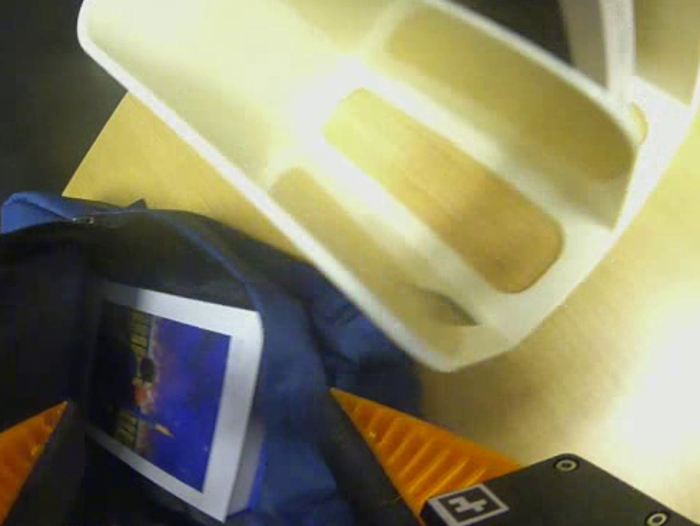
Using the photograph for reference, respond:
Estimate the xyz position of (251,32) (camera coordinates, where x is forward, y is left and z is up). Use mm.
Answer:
(223, 46, 144)

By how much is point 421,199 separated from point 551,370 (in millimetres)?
138

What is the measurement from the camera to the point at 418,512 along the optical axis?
0.297 ft

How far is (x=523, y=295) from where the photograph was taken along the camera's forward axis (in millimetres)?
247

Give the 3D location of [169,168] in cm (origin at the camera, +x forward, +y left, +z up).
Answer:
(40.4, 16.9, 10.2)

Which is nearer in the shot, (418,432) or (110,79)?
(418,432)

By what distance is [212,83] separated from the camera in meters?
0.23

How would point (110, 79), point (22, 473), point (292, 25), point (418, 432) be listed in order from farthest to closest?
1. point (110, 79)
2. point (292, 25)
3. point (418, 432)
4. point (22, 473)

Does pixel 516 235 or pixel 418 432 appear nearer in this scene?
pixel 418 432

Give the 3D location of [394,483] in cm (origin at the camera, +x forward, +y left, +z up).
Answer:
(10.3, -1.6, -6.0)

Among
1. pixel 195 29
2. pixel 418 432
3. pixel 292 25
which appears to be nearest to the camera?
pixel 418 432

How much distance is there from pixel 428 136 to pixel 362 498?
9.17 inches

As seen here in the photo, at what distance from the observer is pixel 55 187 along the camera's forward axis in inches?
19.13

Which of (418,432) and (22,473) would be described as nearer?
(22,473)

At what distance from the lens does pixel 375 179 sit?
0.954 feet

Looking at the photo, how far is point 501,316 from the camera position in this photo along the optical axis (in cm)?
25.1

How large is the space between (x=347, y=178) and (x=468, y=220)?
0.09 m

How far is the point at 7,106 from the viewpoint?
0.34m

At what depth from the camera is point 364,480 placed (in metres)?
0.11

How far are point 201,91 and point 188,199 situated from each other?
0.18 meters

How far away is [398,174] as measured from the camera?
28.6 centimetres

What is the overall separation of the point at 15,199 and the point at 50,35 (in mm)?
193

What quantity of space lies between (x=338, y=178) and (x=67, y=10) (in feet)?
1.04
